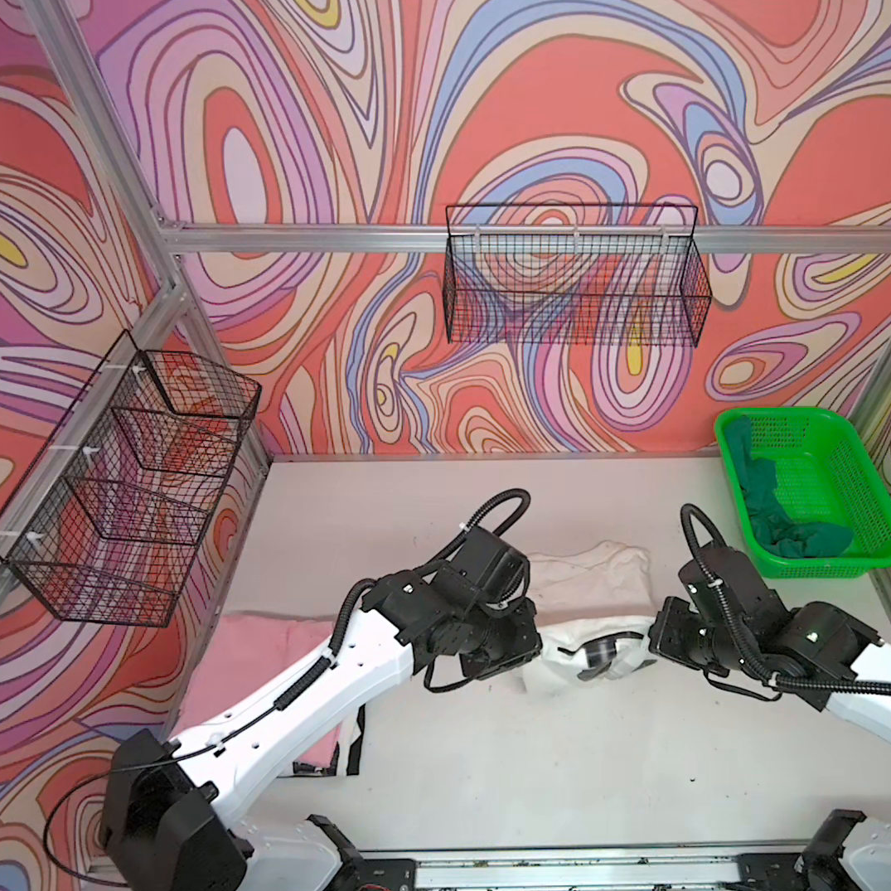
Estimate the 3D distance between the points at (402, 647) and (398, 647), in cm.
0.4
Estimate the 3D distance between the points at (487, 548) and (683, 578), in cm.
19.4
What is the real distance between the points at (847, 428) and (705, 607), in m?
0.789
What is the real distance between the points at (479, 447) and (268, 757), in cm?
90.1
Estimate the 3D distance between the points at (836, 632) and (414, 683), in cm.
61.5
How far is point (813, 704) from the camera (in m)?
0.530
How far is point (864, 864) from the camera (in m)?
0.613
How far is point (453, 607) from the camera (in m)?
0.539
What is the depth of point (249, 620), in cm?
94.6
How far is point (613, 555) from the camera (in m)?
1.060
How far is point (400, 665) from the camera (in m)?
0.512
